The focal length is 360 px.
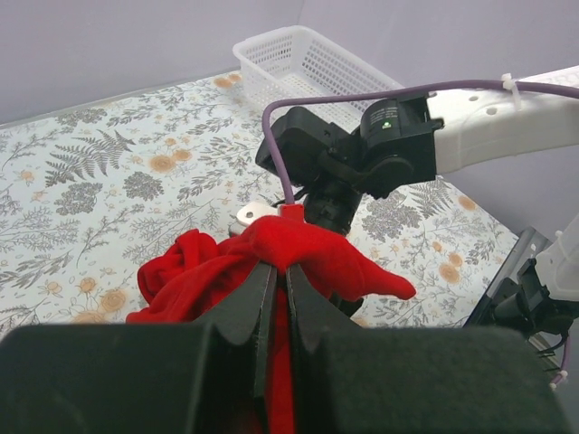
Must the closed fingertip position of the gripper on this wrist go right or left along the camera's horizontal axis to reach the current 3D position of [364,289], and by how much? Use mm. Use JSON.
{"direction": "right", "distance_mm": 40}

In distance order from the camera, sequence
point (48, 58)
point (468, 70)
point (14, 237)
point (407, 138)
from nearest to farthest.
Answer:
point (407, 138), point (14, 237), point (48, 58), point (468, 70)

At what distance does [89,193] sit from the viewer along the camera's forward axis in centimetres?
52.4

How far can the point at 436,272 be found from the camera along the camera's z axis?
0.613 meters

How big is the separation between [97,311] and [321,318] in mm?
425

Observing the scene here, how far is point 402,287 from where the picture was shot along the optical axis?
188 mm

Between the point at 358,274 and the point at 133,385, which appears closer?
the point at 133,385

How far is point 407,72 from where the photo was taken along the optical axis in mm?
789

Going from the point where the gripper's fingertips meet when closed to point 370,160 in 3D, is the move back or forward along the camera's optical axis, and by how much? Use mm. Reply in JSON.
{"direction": "forward", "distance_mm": 172}

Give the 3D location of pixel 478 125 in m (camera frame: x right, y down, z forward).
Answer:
(0.160, -0.078, 0.287)

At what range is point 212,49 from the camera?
786 millimetres

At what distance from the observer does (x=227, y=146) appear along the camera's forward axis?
26.17 inches

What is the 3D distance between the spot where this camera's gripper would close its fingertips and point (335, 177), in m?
0.211

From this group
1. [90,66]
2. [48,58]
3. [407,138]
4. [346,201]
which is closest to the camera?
[407,138]

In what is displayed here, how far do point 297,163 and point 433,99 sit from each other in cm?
13.5

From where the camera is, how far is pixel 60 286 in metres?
0.432

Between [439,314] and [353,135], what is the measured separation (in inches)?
14.00

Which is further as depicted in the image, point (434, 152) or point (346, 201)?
point (346, 201)

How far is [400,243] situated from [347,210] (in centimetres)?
31.4

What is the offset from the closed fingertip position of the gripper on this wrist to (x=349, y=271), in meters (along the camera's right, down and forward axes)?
(0.030, 0.004, 0.003)

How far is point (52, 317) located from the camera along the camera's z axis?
40.9cm

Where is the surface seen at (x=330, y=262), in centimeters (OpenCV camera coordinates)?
(1.9, 1.7, 14.3)

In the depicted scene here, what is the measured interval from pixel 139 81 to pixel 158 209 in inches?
12.89

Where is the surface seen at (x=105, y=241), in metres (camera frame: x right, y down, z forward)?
(-0.243, 0.030, 0.484)

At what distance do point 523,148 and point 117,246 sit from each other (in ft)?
1.577

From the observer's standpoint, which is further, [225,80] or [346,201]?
[225,80]

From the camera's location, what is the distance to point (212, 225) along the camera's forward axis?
1.799ft
